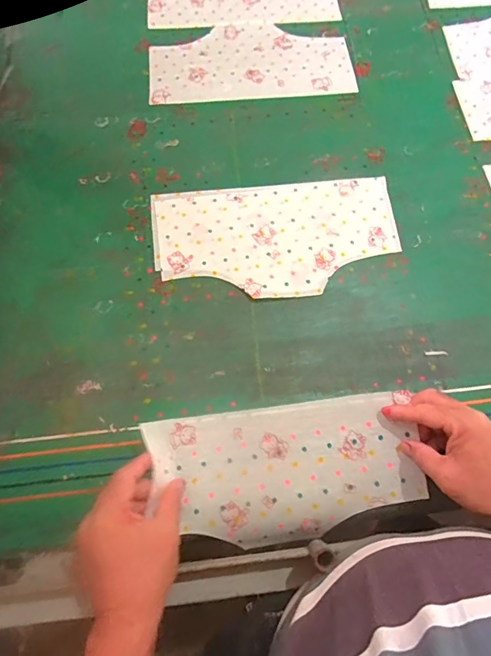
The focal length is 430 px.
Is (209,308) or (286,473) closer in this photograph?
(286,473)

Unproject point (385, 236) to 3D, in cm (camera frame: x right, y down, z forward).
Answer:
(19.3, -12.6, 58.9)

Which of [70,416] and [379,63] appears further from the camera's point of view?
[379,63]

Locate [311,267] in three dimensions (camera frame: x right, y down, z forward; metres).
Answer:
(0.088, -0.081, 0.573)

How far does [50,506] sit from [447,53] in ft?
2.94

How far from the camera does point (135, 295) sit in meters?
0.55

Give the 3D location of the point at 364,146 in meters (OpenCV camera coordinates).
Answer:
(0.179, -0.272, 0.638)

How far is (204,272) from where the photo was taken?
22.35 inches

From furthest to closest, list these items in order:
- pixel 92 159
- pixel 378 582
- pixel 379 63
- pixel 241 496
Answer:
pixel 379 63 > pixel 92 159 > pixel 241 496 > pixel 378 582

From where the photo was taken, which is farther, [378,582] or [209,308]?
[209,308]

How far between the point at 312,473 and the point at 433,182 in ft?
1.46

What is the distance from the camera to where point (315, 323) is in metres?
0.54

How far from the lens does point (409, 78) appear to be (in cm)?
68.7

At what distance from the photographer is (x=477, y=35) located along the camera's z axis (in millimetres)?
728

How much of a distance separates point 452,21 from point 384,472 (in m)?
0.77

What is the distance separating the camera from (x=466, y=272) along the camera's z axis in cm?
57.2

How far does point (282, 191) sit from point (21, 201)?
1.207ft

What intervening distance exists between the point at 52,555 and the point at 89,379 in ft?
0.64

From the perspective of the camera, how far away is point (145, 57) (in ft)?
2.31

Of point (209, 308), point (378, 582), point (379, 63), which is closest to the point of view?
point (378, 582)

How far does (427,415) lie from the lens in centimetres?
44.1

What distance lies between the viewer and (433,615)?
0.931ft

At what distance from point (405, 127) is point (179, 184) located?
35.5 centimetres
